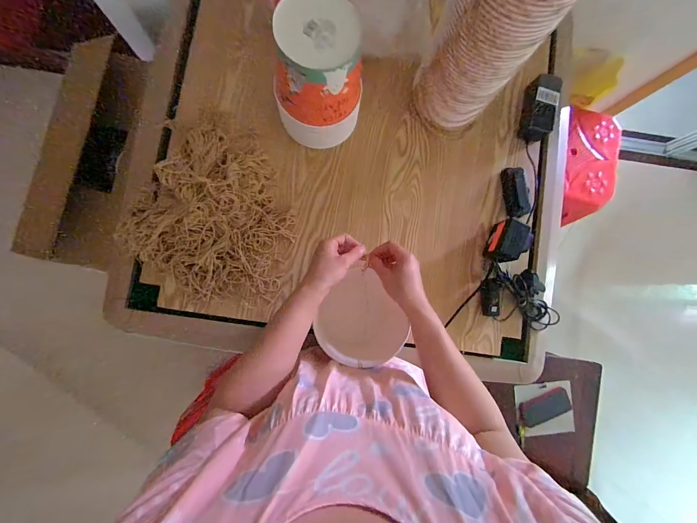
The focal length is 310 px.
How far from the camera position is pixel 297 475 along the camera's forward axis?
258 millimetres

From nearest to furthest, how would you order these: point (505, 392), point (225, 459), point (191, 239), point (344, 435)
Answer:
1. point (225, 459)
2. point (344, 435)
3. point (191, 239)
4. point (505, 392)

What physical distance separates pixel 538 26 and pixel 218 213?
1.896 feet

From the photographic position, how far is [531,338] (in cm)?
65.9

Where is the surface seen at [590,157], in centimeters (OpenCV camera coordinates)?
(71.1, -30.6, 89.7)

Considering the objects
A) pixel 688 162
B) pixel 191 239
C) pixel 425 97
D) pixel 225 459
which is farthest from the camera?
pixel 688 162

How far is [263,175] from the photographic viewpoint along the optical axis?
0.629 meters

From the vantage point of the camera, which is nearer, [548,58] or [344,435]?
[344,435]

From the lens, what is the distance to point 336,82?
470mm

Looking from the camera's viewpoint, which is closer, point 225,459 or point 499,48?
point 225,459

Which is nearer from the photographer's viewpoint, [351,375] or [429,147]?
[351,375]

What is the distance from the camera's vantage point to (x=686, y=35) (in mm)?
979

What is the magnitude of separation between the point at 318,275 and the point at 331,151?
1.100ft

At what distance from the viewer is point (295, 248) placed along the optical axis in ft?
2.086

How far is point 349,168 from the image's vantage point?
67.0 cm

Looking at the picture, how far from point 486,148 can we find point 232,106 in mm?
572

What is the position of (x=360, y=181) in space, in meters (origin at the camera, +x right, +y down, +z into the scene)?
(0.025, -0.176, 0.670)

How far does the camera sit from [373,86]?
64.6 cm

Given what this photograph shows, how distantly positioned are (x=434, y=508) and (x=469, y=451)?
85 mm

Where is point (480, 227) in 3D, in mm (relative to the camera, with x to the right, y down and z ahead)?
(291, -74, 670)

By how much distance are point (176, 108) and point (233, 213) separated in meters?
0.270

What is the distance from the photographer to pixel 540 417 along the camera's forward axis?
0.980m

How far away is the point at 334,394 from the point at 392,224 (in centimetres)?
39.5
